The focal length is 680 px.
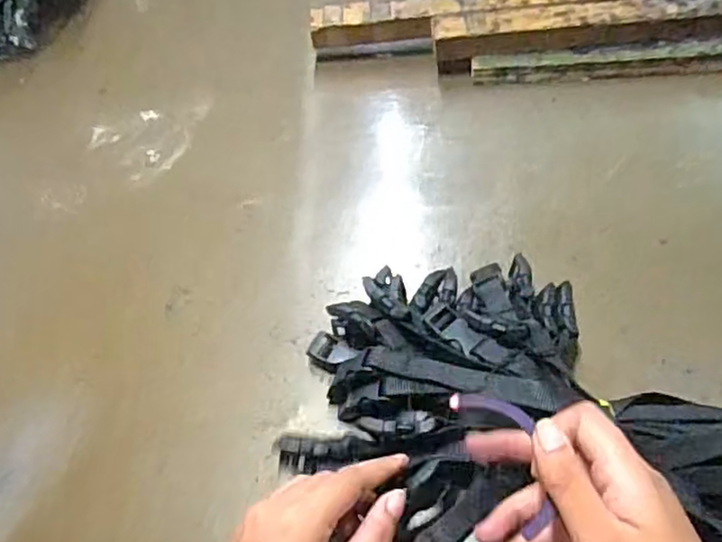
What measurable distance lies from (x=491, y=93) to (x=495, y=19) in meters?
0.066

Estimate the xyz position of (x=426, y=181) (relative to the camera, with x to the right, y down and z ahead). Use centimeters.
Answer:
(5.5, -7.2, 55.5)

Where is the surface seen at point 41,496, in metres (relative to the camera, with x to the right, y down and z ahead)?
(-0.196, 0.139, 0.417)

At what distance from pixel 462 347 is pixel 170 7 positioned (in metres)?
0.913

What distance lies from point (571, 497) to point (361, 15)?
52.0 centimetres

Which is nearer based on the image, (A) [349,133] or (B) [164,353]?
(B) [164,353]

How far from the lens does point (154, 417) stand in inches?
17.04

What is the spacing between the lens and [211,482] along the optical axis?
0.406 metres

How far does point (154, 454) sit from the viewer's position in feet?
1.373

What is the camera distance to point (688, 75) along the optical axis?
620mm

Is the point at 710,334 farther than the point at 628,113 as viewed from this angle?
No

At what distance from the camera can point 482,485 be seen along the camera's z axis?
361 mm

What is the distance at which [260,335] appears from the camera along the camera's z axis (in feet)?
1.555

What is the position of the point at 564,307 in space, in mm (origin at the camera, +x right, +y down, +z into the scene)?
(134, 25, 435)

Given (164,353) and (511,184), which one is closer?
(164,353)

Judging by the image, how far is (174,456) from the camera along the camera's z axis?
0.418 m

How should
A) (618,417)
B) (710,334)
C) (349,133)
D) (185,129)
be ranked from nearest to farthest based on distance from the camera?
(618,417), (710,334), (349,133), (185,129)

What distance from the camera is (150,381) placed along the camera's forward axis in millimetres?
449

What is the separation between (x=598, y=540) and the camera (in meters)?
0.264

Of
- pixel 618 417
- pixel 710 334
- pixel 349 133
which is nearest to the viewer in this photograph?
pixel 618 417

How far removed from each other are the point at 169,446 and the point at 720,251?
0.403m

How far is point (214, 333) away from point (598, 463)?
0.285 metres

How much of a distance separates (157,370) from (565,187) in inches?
13.11
